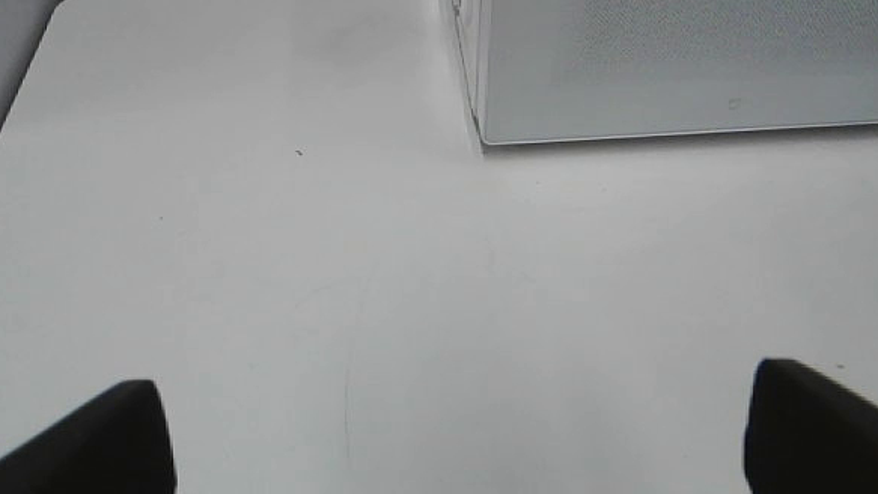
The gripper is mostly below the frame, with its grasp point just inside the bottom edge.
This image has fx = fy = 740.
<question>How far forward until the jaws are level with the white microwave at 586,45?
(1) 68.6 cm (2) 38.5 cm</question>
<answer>(2) 38.5 cm</answer>
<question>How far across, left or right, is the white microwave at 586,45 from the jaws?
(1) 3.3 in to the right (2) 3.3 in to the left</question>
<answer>(1) 3.3 in to the right</answer>
